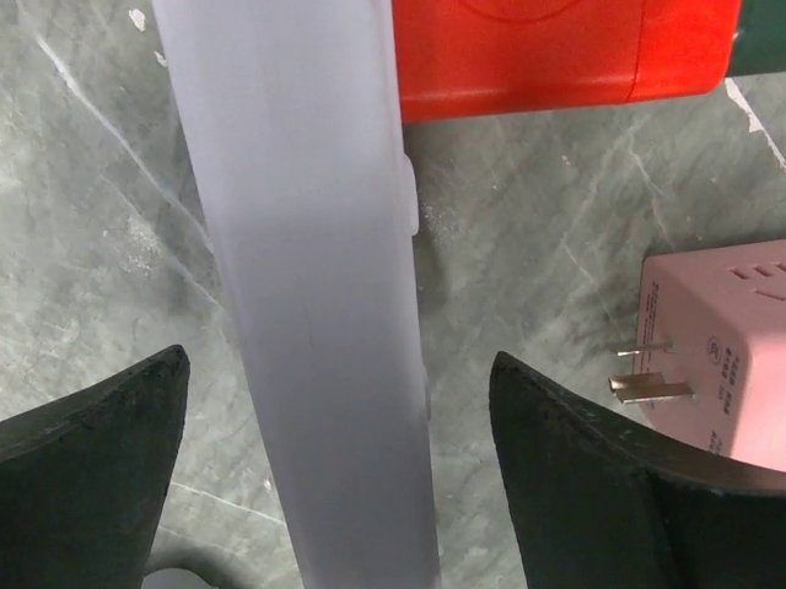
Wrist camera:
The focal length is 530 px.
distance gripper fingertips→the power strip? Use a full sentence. The distance from the fingertips to the power strip is 10.5 cm.
